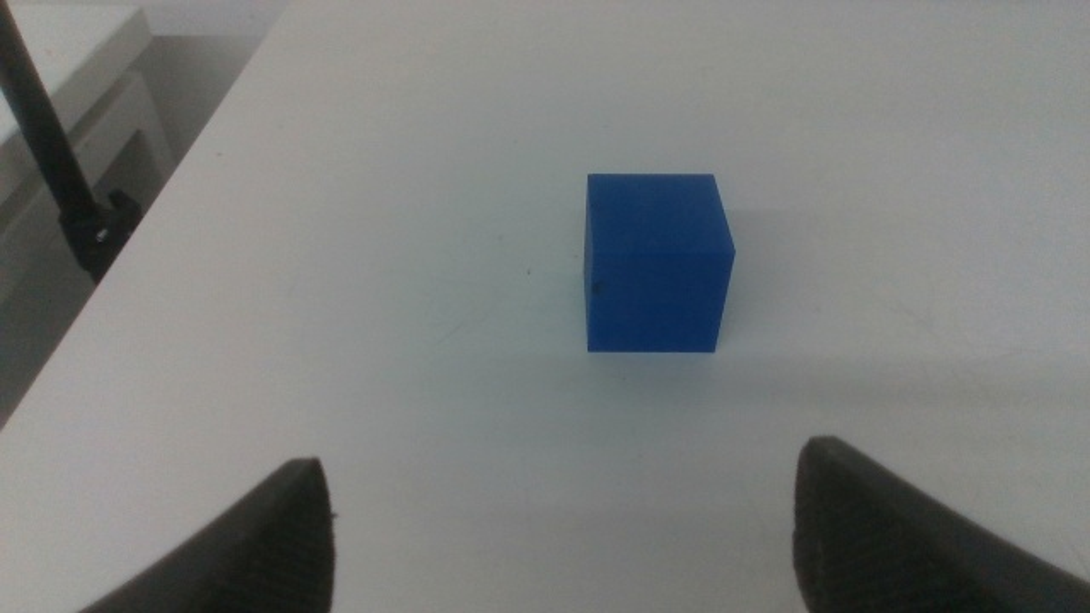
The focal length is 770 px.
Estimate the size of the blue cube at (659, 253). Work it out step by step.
Actual span: about 6.5 cm
Edges: (659, 176), (659, 351)
Apparent span = 351 - 176 = 175 px
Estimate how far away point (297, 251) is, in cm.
34.0
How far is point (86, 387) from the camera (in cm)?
28.1
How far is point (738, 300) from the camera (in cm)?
31.2
